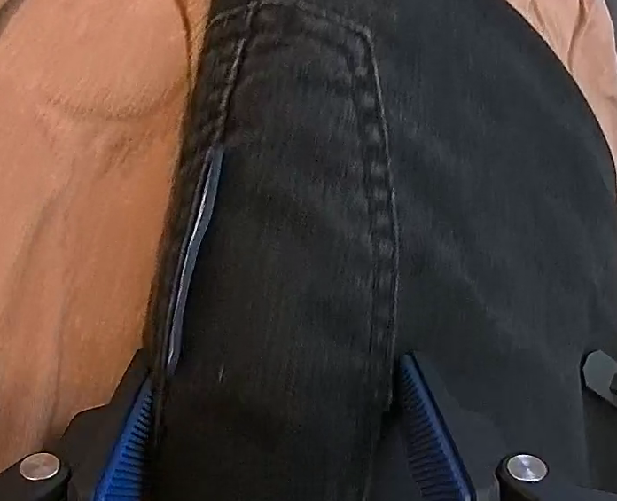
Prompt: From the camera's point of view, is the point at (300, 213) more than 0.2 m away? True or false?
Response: False.

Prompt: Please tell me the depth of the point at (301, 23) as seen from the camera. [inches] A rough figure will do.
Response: Roughly 5 in.

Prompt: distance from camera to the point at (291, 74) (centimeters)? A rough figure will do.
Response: Roughly 12 cm.

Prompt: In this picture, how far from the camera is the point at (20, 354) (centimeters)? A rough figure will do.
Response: Roughly 10 cm.

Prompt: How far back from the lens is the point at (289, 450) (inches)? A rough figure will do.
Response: Roughly 4 in.

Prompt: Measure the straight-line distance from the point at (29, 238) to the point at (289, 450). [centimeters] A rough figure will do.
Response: Roughly 7 cm.

